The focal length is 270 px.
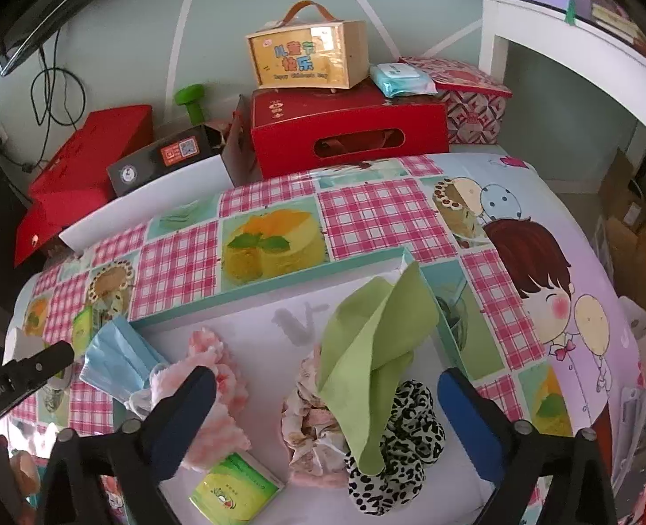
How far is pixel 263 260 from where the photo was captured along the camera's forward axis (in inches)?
10.89

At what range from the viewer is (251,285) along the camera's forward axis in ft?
0.738

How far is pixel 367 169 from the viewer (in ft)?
1.126

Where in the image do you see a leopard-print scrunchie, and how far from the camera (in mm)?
(404, 438), 143 mm

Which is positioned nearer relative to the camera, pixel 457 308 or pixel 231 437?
pixel 231 437

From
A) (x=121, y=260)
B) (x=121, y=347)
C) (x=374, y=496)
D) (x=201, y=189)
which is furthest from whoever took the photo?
(x=201, y=189)

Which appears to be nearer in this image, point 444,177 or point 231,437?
point 231,437

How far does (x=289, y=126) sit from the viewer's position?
0.386m

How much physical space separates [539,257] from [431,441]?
9.09 inches

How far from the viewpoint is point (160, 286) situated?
0.277m

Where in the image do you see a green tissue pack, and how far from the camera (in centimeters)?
(233, 494), 12.9 centimeters

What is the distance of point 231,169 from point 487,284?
383mm

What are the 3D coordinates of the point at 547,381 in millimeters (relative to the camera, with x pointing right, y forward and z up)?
(199, 161, -98)

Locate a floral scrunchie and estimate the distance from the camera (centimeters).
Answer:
(311, 425), 15.8 centimeters

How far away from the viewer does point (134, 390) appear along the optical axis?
17.8cm

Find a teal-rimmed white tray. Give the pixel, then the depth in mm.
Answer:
(271, 283), 227 mm

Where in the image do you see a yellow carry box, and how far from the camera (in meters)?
(306, 57), 0.389 meters

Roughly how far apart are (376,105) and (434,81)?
0.139 meters

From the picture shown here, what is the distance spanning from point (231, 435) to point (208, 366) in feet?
0.184

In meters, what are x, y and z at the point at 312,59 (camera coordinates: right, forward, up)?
(-0.019, 0.389, 0.366)

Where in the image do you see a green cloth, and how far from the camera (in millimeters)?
(377,332), 131 millimeters

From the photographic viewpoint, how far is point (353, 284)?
0.798 feet

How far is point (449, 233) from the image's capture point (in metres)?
0.269
